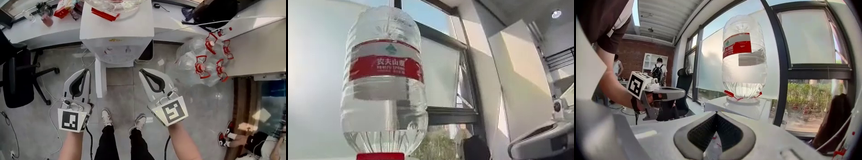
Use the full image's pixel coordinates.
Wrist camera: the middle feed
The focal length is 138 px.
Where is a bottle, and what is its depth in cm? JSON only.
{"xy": [385, 88], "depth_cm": 29.1}
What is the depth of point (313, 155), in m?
0.620
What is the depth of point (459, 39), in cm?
159.4
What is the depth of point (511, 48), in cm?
108.0
